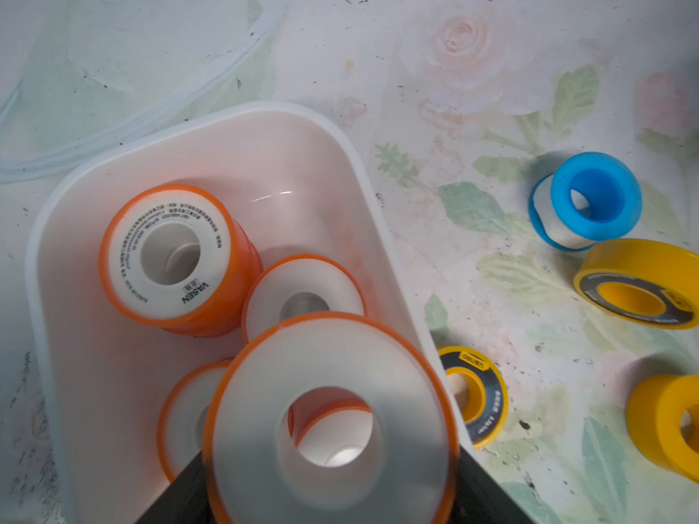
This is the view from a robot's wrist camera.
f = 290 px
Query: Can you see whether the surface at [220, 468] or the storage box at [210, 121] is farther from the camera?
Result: The storage box at [210, 121].
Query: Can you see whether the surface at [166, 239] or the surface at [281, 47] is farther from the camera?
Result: The surface at [281, 47].
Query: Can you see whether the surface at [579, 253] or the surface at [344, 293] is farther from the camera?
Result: The surface at [579, 253].
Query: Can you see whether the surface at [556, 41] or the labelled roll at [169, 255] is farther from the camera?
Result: The surface at [556, 41].
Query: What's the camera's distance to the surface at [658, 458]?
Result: 0.176 m.
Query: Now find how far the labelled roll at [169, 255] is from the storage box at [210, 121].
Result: 0.069 m.
